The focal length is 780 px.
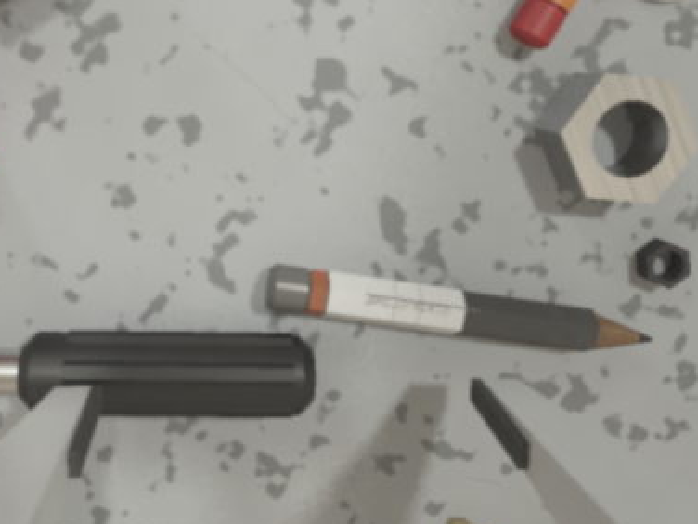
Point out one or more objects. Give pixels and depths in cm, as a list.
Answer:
- pencil (442, 311): 17.6 cm
- screwdriver (45, 366): 15.6 cm
- nut (646, 149): 17.8 cm

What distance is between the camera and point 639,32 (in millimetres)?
178

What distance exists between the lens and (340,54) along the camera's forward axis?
0.167m

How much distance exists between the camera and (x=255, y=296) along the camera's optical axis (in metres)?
0.178

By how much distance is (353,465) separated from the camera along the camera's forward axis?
0.193 metres

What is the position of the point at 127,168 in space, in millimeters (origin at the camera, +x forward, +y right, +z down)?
(165, -49, -20)

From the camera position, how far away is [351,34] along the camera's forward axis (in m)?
0.166

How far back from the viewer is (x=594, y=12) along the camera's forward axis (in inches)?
6.90

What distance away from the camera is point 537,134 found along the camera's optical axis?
0.179m

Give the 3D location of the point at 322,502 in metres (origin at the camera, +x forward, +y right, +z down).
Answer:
(0.194, -0.007, 0.056)

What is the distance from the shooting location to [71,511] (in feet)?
0.600
